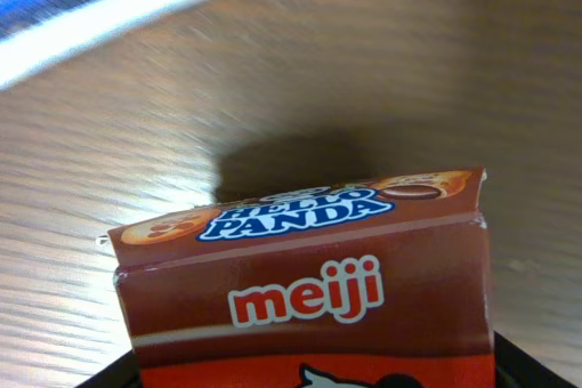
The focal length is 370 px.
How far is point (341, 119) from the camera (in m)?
0.106
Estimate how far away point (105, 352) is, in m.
0.121
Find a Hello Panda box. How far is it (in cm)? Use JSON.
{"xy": [305, 292], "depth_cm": 6.0}
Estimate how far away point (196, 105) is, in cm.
10.7
